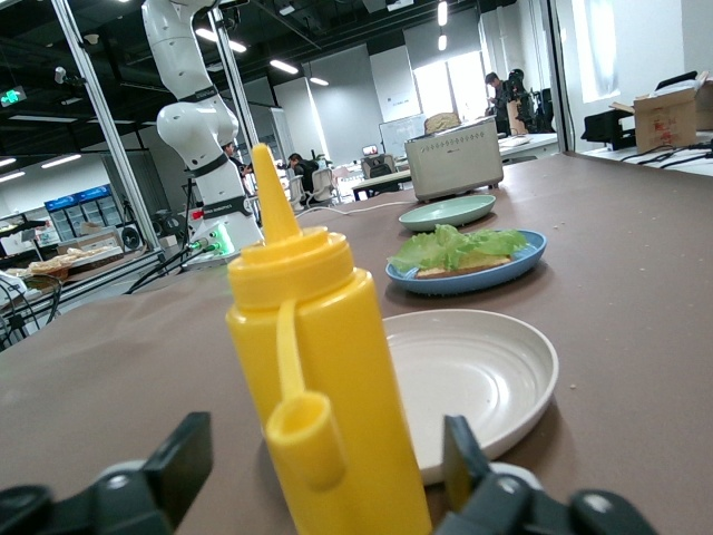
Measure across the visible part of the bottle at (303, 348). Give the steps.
Real span ≈ 4.2 cm
Endpoints: (241, 364), (383, 329)
Span in pixels = √((383 - 241)² + (364 - 329)²) = 146 px
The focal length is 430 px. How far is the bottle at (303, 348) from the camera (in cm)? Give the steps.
Depth = focal length · real span / span in pixels = 430 · 4.2 / 146 = 12.4 cm
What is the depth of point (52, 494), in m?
0.301
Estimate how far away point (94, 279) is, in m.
1.698
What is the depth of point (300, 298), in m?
0.112
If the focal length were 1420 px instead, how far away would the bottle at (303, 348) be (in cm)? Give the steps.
Depth = focal length · real span / span in pixels = 1420 · 4.2 / 146 = 40.8 cm
